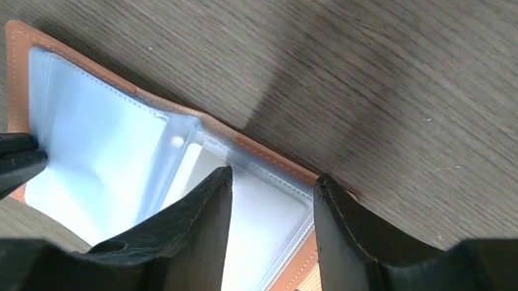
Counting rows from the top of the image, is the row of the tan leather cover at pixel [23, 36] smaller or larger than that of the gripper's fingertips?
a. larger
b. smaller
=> b
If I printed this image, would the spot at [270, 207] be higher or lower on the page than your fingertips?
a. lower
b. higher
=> a
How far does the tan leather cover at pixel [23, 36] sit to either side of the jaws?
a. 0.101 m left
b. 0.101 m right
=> a
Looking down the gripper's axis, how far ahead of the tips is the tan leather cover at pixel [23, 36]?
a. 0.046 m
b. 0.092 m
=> a
